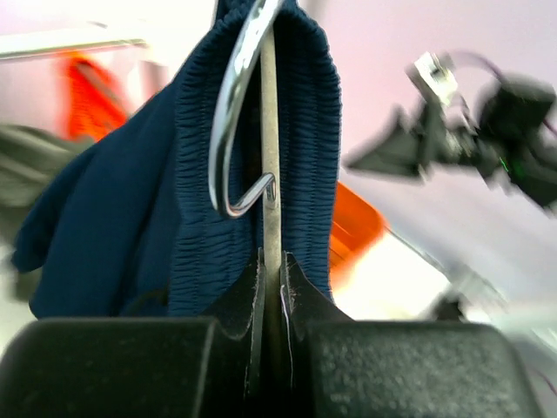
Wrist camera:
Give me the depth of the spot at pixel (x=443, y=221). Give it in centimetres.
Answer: around 92.4 centimeters
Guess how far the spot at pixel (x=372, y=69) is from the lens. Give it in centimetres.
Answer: around 89.9 centimeters
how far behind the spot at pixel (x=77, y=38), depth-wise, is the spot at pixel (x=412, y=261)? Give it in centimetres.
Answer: around 54.9 centimeters
